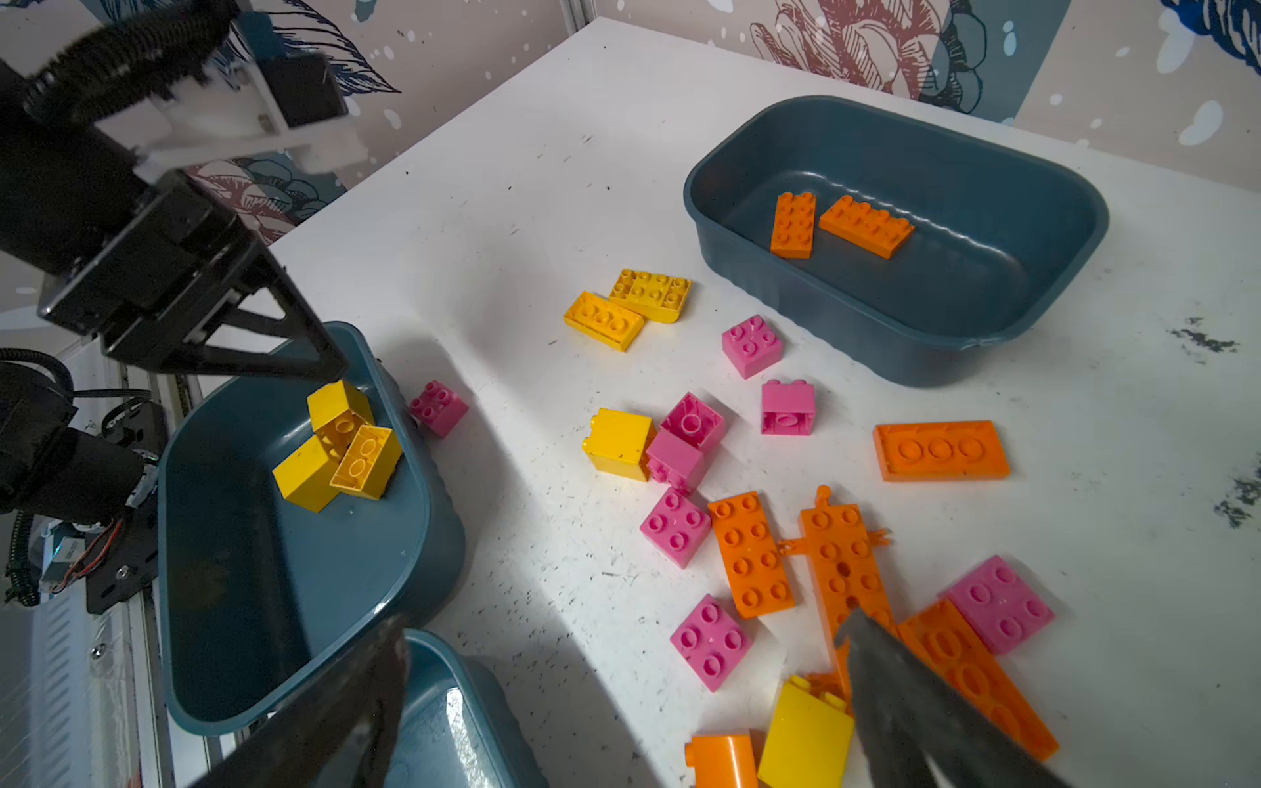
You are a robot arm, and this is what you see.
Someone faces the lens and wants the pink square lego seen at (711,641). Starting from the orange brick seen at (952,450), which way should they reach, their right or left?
Right.
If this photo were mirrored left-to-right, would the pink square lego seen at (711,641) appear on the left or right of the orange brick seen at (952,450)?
Right.
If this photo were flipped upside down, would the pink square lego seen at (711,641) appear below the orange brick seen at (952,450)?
No.
